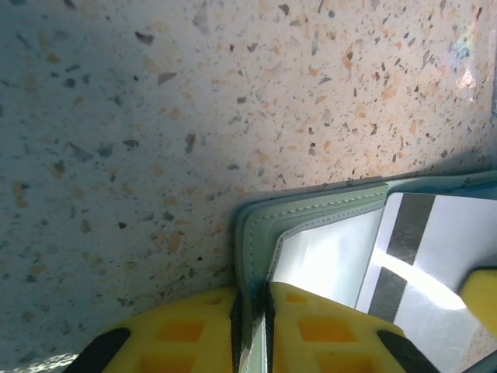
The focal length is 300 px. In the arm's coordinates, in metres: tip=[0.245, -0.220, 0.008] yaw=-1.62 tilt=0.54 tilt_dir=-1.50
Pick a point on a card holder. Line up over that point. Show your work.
Card holder: at (326, 205)
Going straight down, the gripper lands at: (252, 297)
Gap right in the picture ~ 0.025 m
Gap up in the picture ~ 0.026 m
Picture right, in the arm's axes = (cos(yaw), sin(yaw)) = (cos(-1.62), sin(-1.62)) = (-0.049, -0.999)
Picture up, in the arm's axes = (-sin(yaw), cos(yaw)) = (0.999, -0.049)
Move = gap right * picture right + gap up * picture up = 0.025 * (-0.049, -0.999) + 0.026 * (0.999, -0.049) = (0.025, -0.026) m
Goal = tip + move = (0.245, -0.220) + (0.025, -0.026) = (0.270, -0.246) m
Distance to move = sqrt(0.025**2 + (-0.026)**2) = 0.036 m
Lined up before moving (within 0.02 m)? 0.036 >= 0.02, so no
